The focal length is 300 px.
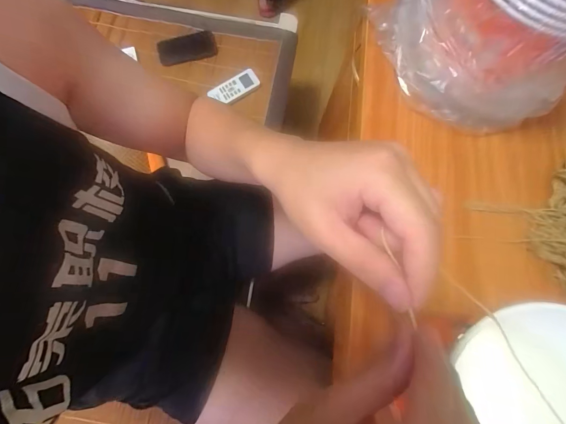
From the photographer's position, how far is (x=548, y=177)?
385 millimetres

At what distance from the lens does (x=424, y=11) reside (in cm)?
33.7

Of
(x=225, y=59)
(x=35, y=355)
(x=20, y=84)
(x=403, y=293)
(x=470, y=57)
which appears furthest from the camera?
(x=225, y=59)

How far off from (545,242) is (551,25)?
0.740 ft

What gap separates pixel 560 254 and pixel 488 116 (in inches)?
6.80

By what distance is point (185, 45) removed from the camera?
0.761 m

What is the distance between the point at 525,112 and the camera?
0.359 metres

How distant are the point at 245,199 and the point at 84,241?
0.286 meters

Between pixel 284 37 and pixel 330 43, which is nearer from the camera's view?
pixel 284 37

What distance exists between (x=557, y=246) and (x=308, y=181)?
1.099 feet

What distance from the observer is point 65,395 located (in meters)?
0.286

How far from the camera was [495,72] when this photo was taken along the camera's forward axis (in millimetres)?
319

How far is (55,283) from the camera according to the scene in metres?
0.265

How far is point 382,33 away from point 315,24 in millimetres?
1380

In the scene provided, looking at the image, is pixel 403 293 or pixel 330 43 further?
pixel 330 43

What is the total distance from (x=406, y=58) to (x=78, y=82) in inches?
13.93

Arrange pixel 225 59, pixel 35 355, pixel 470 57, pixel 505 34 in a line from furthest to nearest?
pixel 225 59 → pixel 470 57 → pixel 505 34 → pixel 35 355

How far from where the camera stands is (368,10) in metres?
0.414

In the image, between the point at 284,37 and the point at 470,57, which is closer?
the point at 470,57

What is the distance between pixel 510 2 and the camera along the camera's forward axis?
257 millimetres

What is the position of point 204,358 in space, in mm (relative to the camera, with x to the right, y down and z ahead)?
(-128, 234, 490)

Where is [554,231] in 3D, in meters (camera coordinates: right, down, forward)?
(0.304, 0.021, 0.356)

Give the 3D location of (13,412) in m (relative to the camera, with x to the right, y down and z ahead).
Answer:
(-0.215, 0.159, 0.237)
